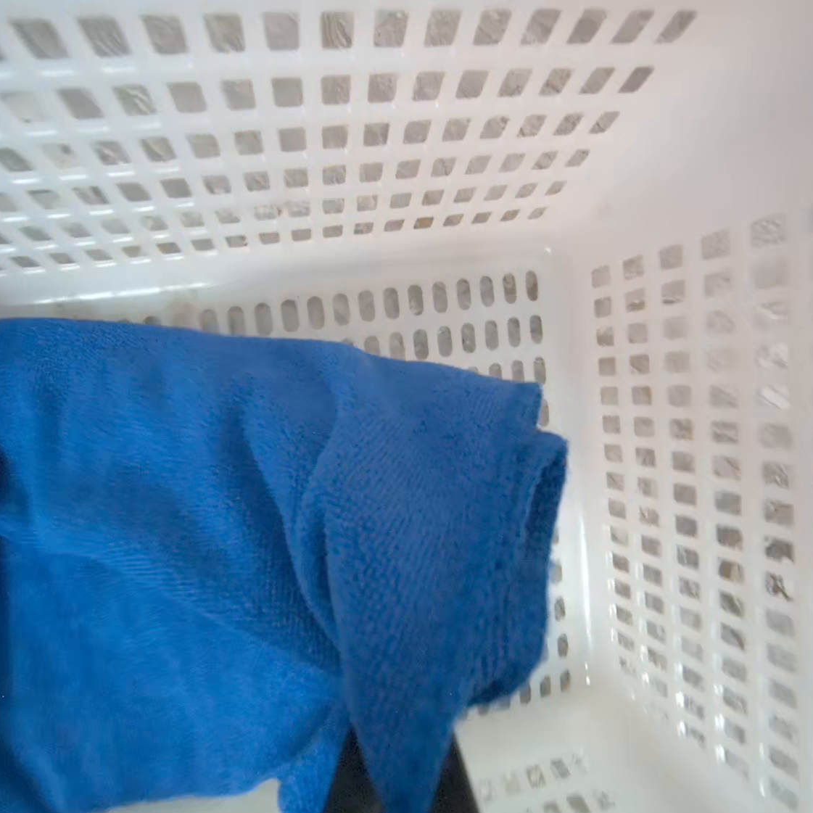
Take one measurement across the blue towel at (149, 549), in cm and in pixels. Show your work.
Actual span ≈ 14.9 cm
Edges: (149, 325), (149, 800)
Span in pixels = 800 − 325 = 475 px
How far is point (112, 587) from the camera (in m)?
0.15
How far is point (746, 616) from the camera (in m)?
0.14
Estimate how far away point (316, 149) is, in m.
0.12
